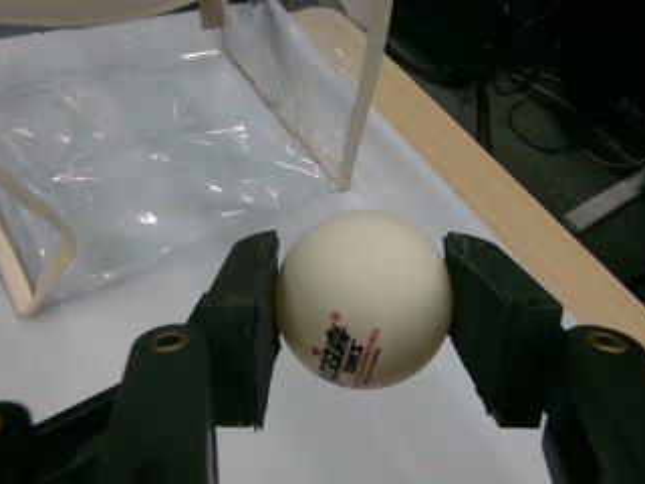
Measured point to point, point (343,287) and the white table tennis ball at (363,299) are 4 millimeters apart.
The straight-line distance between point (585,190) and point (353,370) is 1595 millimeters.
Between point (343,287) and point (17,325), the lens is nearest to point (343,287).
